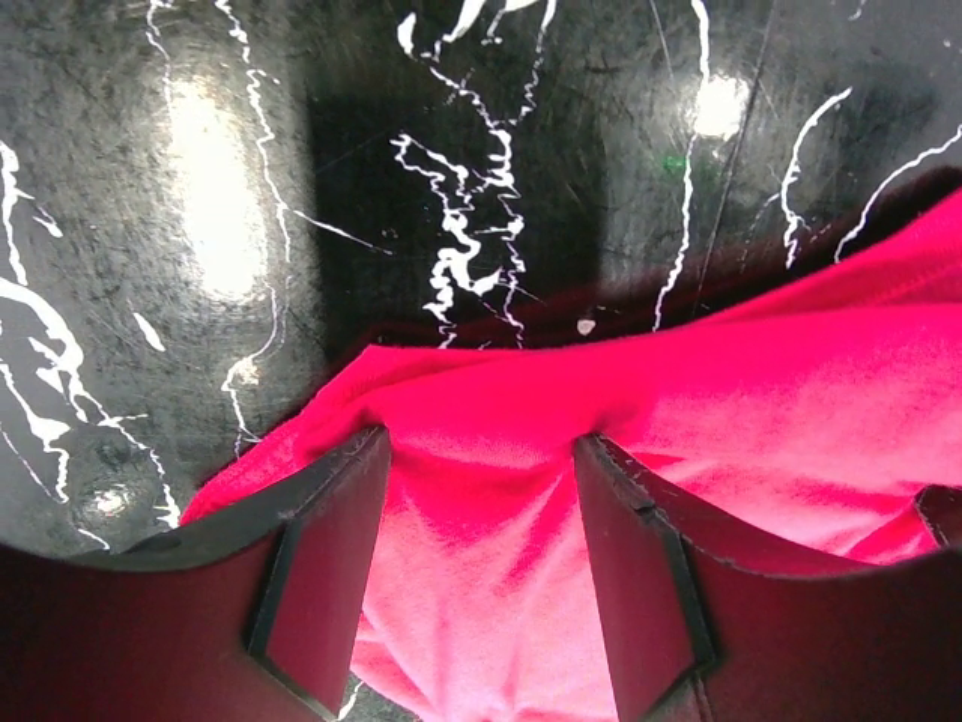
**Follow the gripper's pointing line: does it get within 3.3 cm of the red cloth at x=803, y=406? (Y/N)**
N

